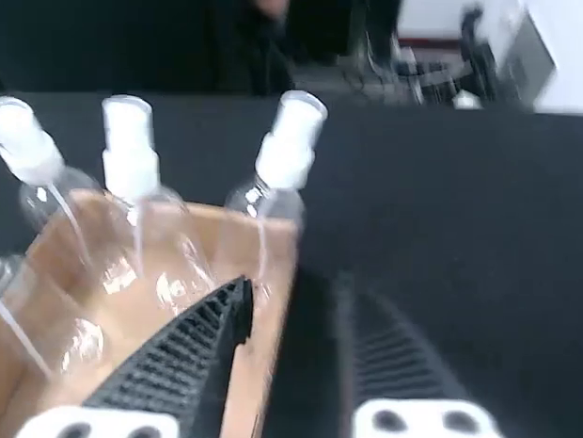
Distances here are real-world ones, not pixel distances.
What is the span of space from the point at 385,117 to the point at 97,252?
24.1 cm

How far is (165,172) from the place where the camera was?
0.333 meters

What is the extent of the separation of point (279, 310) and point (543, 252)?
176mm

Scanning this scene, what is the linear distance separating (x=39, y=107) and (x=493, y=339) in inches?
15.86

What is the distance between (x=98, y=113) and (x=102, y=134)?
2.7 centimetres

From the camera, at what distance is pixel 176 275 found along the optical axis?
27.2cm

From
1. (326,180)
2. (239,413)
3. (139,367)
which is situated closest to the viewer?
(139,367)

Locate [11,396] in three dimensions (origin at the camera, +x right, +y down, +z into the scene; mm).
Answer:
(-157, 99, 238)

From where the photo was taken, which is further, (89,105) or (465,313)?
(89,105)

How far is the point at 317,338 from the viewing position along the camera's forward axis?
25.9 cm

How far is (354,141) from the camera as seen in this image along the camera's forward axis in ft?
1.118

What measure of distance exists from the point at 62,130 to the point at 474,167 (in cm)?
33.6

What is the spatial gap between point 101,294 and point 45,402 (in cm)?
6.6

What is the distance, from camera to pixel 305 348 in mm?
256

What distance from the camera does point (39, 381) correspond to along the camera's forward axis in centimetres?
24.5

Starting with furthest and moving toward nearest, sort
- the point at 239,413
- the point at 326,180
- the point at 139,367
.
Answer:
the point at 326,180, the point at 239,413, the point at 139,367

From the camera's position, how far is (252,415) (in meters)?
0.230

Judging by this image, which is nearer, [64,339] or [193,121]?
[64,339]

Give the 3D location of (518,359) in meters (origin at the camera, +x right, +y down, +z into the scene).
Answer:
(0.129, 0.080, 0.246)

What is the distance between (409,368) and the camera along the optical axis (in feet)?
0.299

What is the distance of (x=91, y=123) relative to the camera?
36.6 centimetres

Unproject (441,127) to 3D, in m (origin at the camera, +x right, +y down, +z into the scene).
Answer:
(0.120, -0.073, 0.344)
